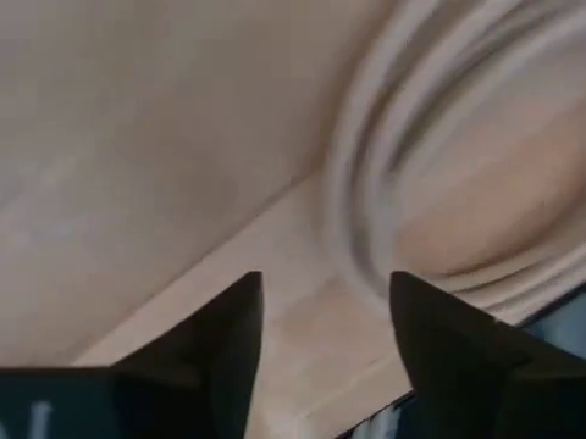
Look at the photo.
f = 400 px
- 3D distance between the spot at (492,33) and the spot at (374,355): 16 centimetres
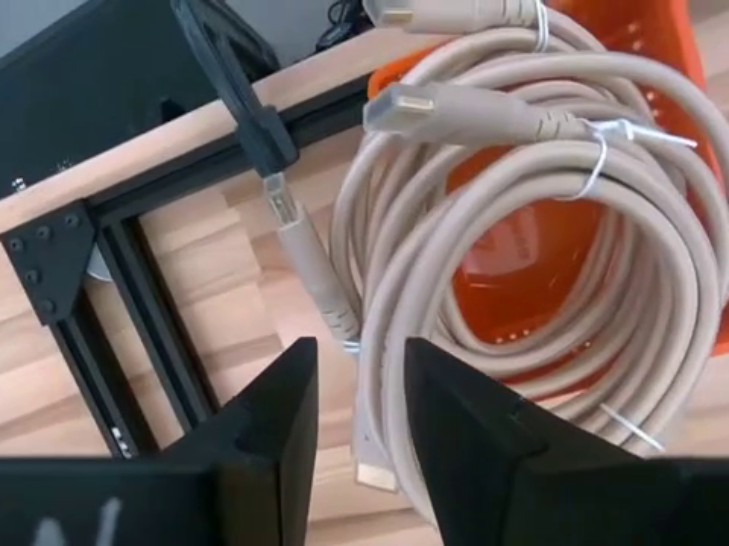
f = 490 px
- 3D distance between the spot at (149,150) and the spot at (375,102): 20 centimetres
